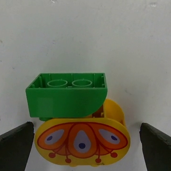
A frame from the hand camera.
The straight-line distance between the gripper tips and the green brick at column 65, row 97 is 0.049 m.
